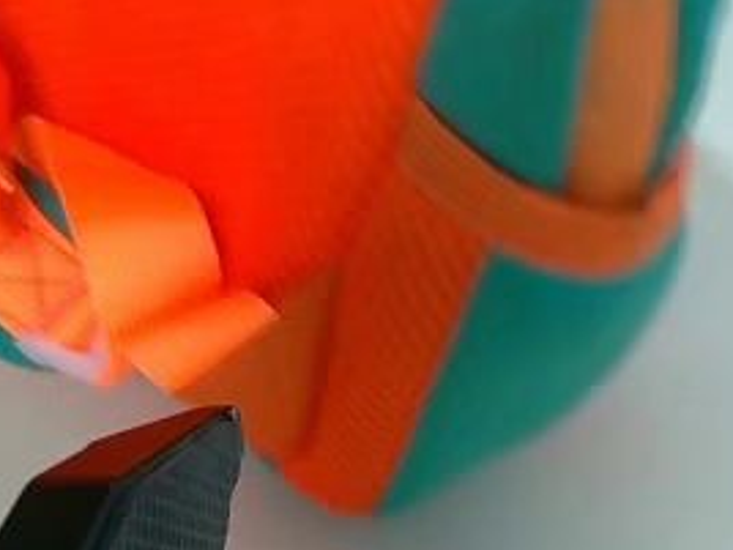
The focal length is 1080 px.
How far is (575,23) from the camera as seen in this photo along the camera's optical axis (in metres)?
0.12

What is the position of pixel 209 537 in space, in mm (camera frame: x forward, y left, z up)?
(96, 14, -23)

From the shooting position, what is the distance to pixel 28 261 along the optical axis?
0.19 m

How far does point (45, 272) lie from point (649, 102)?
108 millimetres

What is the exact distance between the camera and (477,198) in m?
0.13

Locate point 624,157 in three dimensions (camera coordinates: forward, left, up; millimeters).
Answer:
(128, -31, 14)

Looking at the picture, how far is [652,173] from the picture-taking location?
13.3cm

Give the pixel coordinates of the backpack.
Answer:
(261, 45)

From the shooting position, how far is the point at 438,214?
0.445 ft

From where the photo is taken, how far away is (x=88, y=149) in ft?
0.57

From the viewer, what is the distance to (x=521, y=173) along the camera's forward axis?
0.419ft

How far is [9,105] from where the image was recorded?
0.575 ft
